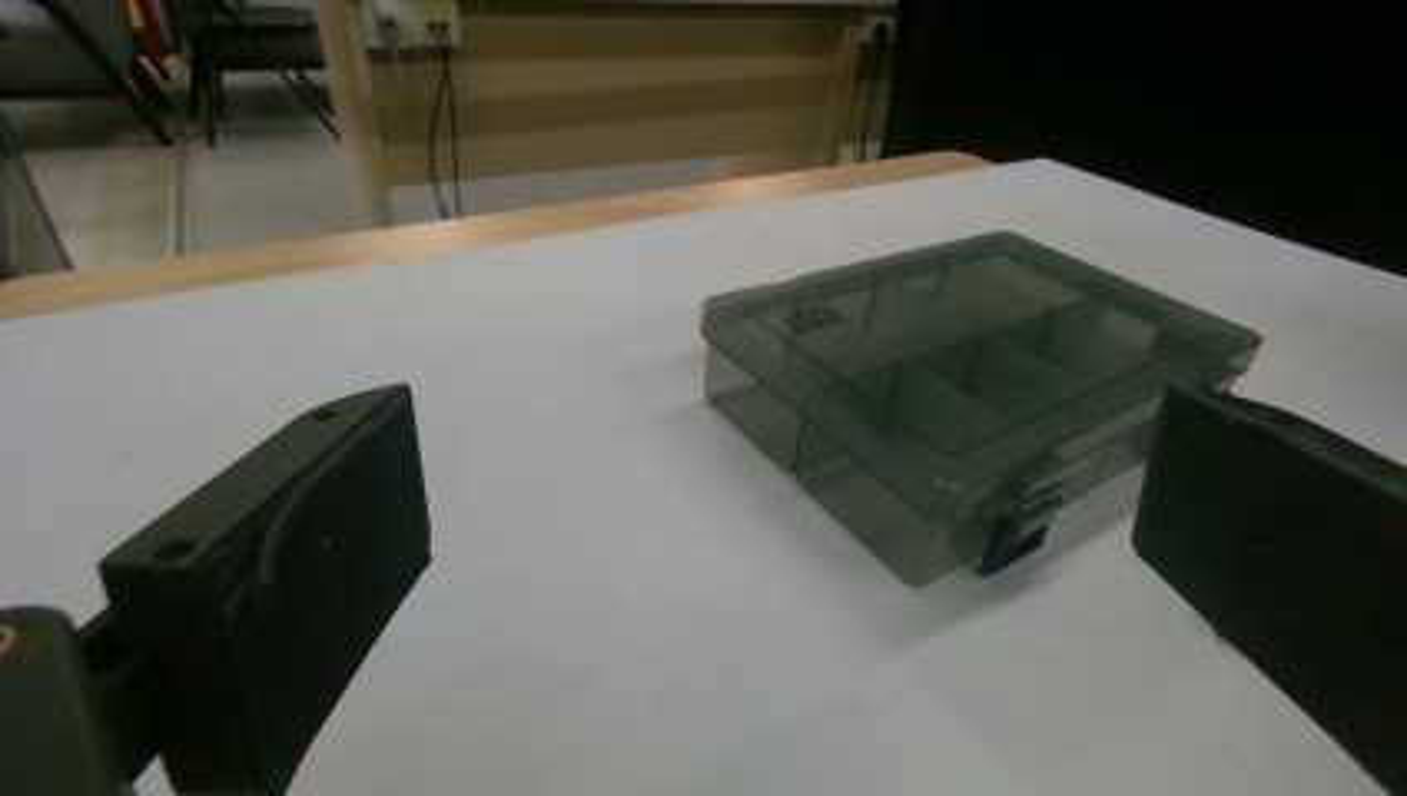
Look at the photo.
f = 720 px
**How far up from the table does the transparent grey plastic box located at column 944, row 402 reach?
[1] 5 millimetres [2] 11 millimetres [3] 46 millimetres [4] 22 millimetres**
3

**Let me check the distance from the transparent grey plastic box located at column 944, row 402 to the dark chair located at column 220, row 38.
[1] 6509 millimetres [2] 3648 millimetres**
2

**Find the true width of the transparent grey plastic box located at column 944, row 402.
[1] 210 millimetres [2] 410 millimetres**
1

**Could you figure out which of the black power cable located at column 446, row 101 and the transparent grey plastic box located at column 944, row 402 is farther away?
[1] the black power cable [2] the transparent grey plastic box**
1

